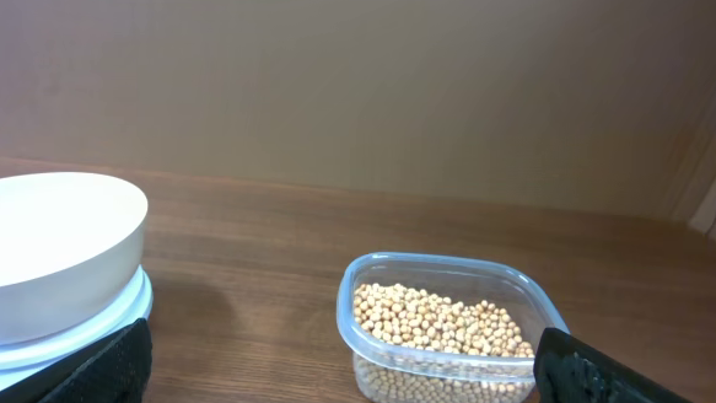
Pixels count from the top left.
Suppose you drive the end effector forward by 0.12 m. Would you still come up short of the bowl seen at (x=49, y=225)? Yes or no? -> Yes.
Is the bowl seen at (x=49, y=225) located at the right of the gripper, in this picture? Yes or no? -> No.
